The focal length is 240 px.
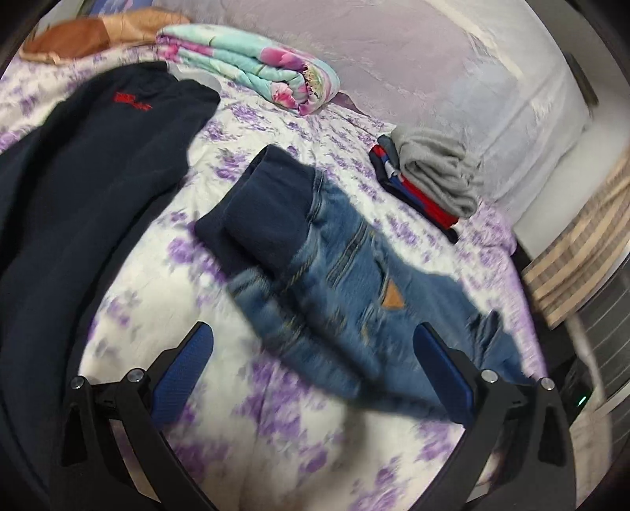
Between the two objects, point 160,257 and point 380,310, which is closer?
point 160,257

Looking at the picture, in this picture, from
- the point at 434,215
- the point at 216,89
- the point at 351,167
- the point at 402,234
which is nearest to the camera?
the point at 216,89

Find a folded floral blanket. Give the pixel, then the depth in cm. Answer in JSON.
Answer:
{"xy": [251, 67], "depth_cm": 35.4}

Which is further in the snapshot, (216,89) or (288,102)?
(288,102)

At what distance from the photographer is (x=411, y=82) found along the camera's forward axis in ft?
2.031

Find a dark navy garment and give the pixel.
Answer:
(78, 189)

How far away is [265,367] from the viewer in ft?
0.361

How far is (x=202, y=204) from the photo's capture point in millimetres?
139

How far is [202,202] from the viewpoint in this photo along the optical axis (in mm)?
140

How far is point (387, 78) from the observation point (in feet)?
2.069

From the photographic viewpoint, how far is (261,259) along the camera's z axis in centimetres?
11.2

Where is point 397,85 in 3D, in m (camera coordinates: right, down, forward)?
(0.294, -0.595, 0.638)

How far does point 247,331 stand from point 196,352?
32mm

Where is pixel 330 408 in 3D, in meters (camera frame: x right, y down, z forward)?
(0.011, 0.087, 0.121)

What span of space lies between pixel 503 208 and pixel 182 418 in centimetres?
126.7

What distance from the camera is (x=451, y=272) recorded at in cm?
36.5

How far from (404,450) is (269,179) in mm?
201

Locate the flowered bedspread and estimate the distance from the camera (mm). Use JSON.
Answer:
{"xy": [275, 425], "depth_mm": 97}

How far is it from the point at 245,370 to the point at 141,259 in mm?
72

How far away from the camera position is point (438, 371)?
0.077 meters
